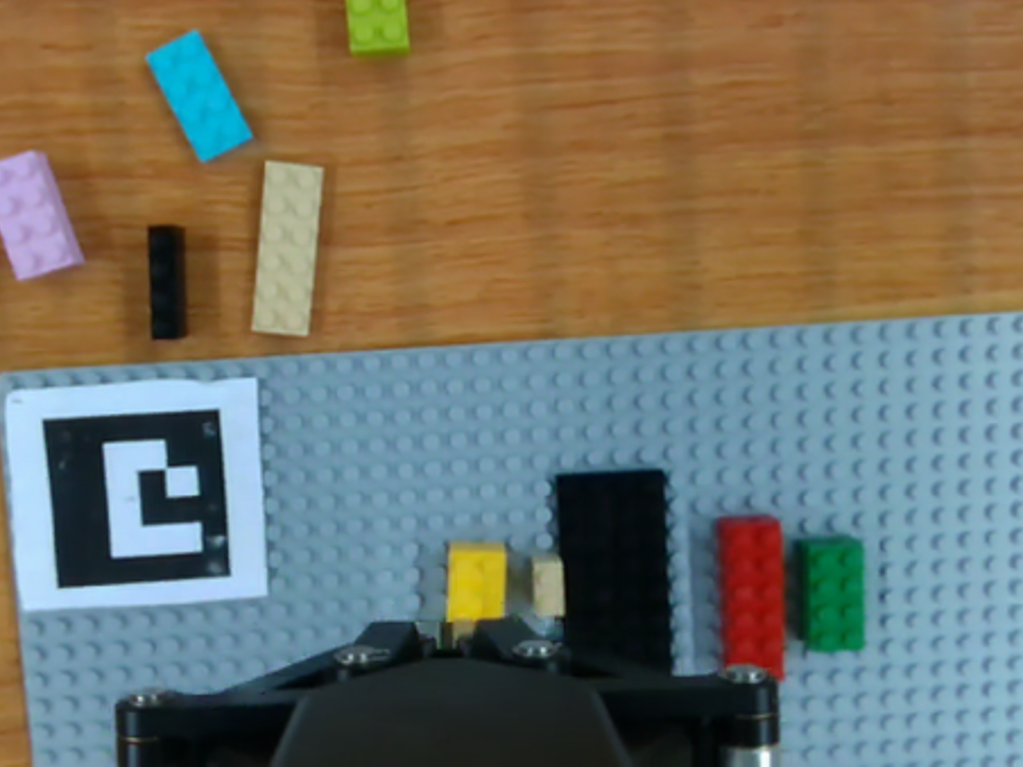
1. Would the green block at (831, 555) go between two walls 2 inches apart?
Yes.
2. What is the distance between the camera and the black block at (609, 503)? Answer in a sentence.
The black block at (609, 503) sits 11.8 inches from the camera.
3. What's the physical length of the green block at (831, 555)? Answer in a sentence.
The estimate for the length of the green block at (831, 555) is 1.3 inches.
